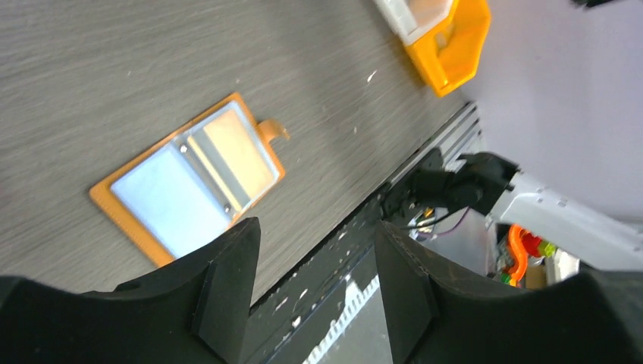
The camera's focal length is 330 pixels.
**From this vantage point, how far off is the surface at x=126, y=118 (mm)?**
263 millimeters

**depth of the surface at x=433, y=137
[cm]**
61.5 centimeters

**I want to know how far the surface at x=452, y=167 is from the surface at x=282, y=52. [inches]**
17.3 inches

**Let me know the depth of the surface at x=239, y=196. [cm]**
32.5 centimeters

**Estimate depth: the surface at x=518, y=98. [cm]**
67.7 centimeters

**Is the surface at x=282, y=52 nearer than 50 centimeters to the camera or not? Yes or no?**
yes

